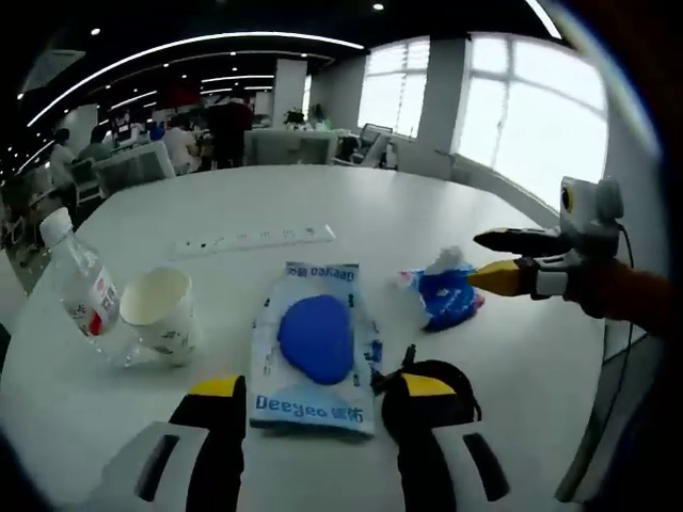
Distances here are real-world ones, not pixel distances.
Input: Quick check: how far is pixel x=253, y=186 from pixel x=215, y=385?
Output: The vector from pixel x=253, y=186 to pixel x=215, y=385 has a length of 57.4 centimeters.
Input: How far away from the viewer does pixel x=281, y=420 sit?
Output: Seen from the camera, pixel x=281, y=420 lies at a depth of 14.4 centimeters.
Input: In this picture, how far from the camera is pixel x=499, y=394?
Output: The z-distance from the camera to pixel x=499, y=394 is 17.5 centimeters.
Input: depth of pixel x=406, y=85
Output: The depth of pixel x=406, y=85 is 228.0 centimeters.
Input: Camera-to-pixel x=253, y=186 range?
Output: The distance between the lens and pixel x=253, y=186 is 55.9 centimeters.
